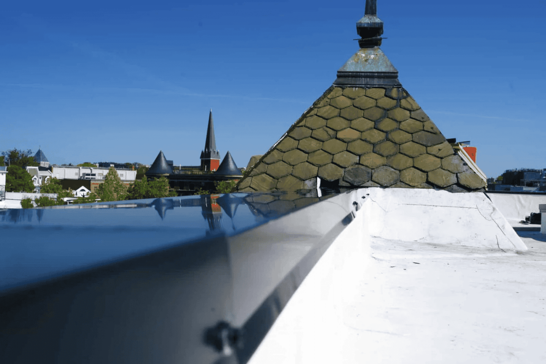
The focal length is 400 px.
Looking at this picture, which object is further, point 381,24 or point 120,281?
point 381,24

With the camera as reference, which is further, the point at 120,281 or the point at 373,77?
the point at 373,77

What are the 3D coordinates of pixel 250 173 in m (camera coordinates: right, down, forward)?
(-0.30, -0.12, 5.38)

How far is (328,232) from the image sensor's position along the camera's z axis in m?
1.89

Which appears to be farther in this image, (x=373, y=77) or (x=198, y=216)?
(x=373, y=77)

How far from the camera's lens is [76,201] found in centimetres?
6141

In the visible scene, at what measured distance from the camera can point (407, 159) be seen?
495cm

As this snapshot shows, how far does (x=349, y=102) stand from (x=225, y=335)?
5.71m

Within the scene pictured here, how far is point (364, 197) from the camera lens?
14.2ft

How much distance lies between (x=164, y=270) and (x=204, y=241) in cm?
11

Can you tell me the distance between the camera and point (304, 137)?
18.6 feet

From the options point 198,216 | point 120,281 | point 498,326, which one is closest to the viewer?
point 120,281

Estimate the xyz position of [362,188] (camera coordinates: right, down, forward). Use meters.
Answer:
(1.03, 0.07, 4.59)

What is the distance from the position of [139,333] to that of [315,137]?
521 centimetres

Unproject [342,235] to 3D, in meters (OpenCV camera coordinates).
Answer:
(0.36, 0.28, 2.06)

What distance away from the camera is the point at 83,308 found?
456 millimetres

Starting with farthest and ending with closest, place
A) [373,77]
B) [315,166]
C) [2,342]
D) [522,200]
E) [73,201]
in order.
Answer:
[73,201]
[522,200]
[373,77]
[315,166]
[2,342]

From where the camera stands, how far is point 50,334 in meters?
0.41

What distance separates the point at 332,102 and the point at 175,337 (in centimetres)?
585

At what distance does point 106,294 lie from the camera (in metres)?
0.49

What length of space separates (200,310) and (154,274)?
10cm

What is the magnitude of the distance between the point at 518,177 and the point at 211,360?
3219 inches

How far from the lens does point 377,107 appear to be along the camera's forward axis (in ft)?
19.1
